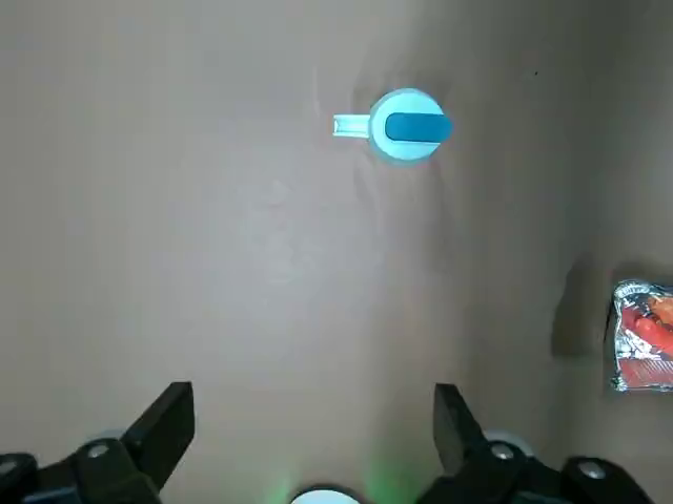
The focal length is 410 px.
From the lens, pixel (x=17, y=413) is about sixty-nine centimetres away.
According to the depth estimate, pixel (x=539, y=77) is forty-nine centimetres from the camera.
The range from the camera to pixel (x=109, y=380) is sixty-six centimetres.
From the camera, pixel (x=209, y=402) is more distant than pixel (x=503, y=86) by sixteen centimetres.
